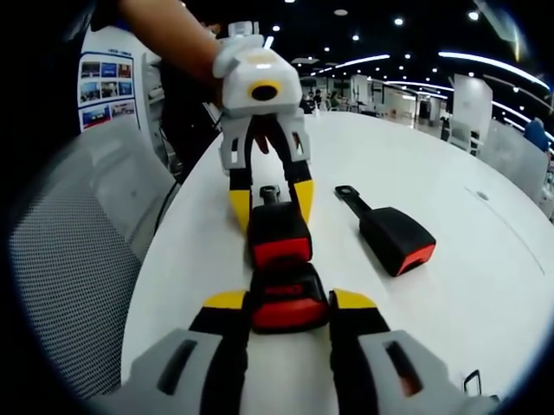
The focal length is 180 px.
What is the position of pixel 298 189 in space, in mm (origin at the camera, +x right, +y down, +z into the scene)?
(15, -23, 183)

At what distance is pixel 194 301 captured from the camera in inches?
4.90

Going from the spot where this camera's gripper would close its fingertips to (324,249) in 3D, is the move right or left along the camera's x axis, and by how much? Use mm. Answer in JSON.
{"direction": "right", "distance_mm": 34}

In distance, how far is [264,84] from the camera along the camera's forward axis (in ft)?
0.421

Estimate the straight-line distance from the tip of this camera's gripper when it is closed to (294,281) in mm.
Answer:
20

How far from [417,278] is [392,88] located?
22.265ft

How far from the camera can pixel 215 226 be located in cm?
20.3

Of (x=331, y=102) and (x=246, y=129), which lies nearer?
(x=246, y=129)

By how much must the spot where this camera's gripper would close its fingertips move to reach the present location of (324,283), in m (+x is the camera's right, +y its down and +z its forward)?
(0.029, -0.005, 0.011)

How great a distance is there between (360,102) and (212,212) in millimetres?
5853

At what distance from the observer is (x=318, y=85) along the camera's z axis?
4.996m

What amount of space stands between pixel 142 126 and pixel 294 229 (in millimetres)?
2323

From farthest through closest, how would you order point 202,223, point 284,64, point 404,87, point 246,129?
point 404,87, point 202,223, point 246,129, point 284,64

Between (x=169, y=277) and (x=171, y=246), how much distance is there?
4.6 centimetres

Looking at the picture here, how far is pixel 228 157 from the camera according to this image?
0.178 meters

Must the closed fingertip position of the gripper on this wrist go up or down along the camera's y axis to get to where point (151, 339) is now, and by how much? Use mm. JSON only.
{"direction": "down", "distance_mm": 39}

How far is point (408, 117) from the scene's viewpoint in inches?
168.71

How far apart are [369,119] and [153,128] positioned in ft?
7.505

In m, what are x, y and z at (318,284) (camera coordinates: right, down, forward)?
(0.023, 0.048, 0.114)

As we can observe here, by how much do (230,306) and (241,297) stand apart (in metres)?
0.011

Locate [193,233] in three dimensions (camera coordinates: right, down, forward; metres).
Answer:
(-0.105, 0.025, 0.195)

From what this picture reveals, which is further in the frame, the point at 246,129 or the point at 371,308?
the point at 246,129

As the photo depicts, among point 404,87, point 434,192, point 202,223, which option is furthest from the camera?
point 404,87

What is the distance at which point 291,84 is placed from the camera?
0.438 ft

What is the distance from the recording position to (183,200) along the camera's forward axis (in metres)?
0.263

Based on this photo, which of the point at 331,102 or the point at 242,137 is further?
the point at 331,102

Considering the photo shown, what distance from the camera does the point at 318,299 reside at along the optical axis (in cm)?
10.2
